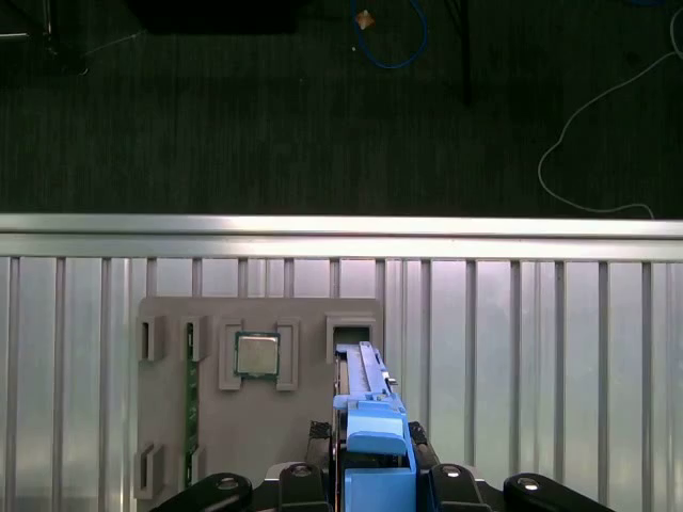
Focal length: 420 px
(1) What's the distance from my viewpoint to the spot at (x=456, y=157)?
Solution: roughly 1.201 m
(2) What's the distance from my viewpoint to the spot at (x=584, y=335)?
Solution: roughly 0.370 m
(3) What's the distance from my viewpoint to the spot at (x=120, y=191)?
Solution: roughly 1.171 m
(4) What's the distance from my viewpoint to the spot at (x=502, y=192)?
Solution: roughly 1.204 m
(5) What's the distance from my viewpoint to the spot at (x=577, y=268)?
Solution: roughly 0.371 m
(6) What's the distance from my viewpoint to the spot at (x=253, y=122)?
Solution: roughly 1.184 m
